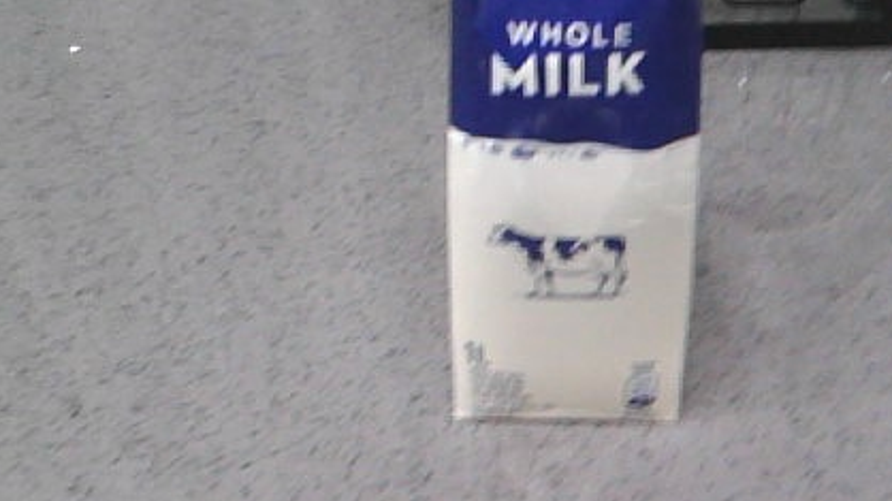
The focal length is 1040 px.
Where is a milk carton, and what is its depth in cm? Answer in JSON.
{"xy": [572, 207], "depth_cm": 27.8}
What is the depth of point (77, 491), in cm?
32.4
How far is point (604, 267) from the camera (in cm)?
29.4
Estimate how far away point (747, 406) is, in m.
0.355
